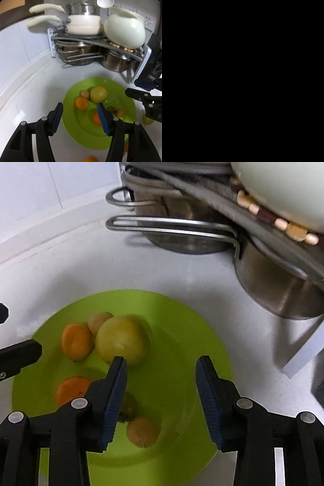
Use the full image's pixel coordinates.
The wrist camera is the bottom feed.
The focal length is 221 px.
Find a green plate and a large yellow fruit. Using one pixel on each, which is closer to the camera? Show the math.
Green plate: at (194, 328), depth ≈ 21.6 cm
Large yellow fruit: at (122, 339), depth ≈ 18.0 cm
Depths: 18.0 < 21.6
Closer to the camera: large yellow fruit
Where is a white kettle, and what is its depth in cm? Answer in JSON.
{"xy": [311, 164], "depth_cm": 8.3}
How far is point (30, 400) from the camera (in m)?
0.175
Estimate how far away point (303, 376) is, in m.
0.188
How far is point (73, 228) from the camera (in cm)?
38.6
